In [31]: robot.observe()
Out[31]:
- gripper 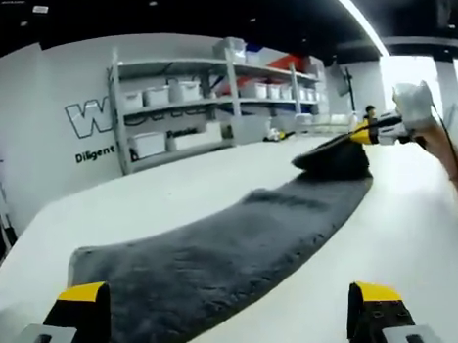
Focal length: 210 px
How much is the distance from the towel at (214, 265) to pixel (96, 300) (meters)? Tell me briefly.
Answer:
Somewhere around 0.15 meters.
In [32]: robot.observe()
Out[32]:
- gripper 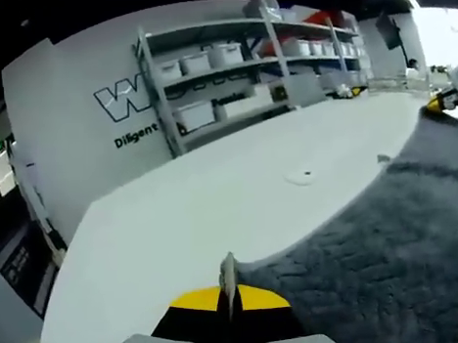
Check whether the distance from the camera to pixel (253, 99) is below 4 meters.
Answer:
Yes
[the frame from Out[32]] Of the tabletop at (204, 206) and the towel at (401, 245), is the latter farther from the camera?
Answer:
No
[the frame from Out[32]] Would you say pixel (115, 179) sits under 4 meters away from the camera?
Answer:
Yes
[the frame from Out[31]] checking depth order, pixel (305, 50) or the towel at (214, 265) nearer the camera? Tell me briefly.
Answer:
Looks like the towel at (214, 265).
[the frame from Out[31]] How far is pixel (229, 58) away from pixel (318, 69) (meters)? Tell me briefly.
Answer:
Roughly 3.03 meters in a straight line.
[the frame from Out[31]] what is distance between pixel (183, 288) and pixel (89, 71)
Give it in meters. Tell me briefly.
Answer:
~2.95 meters
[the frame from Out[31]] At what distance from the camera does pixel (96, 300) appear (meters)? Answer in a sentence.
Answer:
That's 0.07 meters.
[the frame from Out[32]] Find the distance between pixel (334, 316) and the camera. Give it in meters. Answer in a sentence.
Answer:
It's roughly 0.10 meters from the lens.
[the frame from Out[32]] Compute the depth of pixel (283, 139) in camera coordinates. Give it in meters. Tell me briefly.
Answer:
About 0.57 meters.
